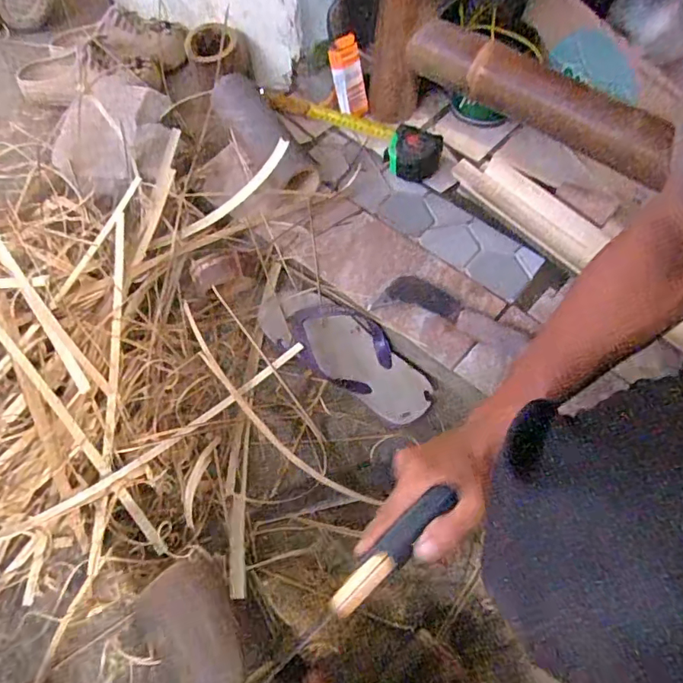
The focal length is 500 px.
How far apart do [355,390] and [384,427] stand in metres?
0.061

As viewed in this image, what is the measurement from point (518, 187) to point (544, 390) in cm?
39.1

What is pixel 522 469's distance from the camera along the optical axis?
1.427 feet

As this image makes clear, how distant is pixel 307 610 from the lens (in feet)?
1.737

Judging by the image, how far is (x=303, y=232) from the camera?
2.348ft

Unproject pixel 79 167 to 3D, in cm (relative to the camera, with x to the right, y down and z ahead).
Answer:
(-38.2, -25.3, 71.8)

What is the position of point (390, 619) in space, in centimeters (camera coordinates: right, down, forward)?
(5.2, 30.0, 53.0)

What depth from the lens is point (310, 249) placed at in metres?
0.712

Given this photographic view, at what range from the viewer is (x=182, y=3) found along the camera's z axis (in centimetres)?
88.6

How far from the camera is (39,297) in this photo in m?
0.610

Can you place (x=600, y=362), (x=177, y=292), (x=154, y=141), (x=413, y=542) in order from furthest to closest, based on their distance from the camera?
(x=154, y=141)
(x=177, y=292)
(x=600, y=362)
(x=413, y=542)

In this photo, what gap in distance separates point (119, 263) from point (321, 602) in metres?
0.488

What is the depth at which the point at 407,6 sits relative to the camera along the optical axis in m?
0.723

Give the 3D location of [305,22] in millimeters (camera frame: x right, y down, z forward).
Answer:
(-54, -468, 751)

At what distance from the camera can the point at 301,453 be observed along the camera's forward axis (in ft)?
1.981

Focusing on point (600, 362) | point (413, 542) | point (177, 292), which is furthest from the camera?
point (177, 292)

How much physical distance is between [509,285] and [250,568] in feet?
1.592

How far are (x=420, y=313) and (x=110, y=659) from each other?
524 mm

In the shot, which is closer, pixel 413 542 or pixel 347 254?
pixel 413 542

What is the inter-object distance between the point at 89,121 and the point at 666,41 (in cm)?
85.4

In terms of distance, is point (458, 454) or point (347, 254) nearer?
point (458, 454)

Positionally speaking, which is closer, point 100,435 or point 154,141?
point 100,435

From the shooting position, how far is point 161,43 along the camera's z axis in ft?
2.905
